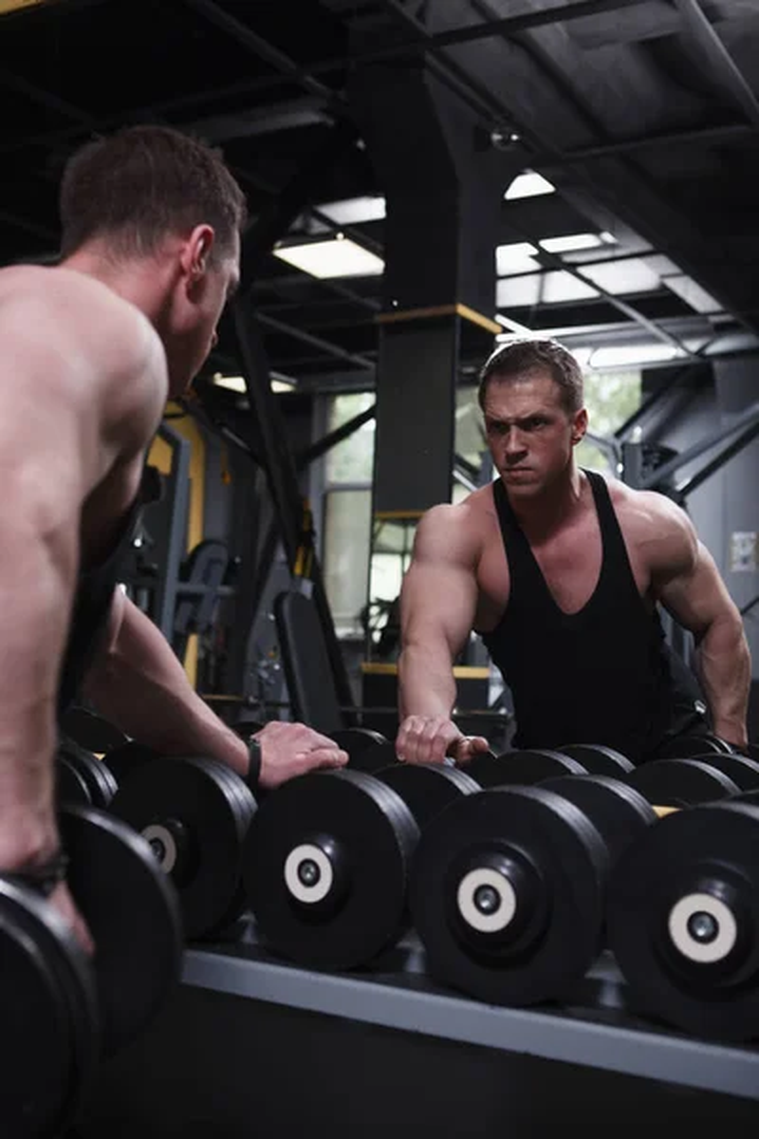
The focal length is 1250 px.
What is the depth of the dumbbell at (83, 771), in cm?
161.3
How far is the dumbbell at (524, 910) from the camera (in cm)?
126.0
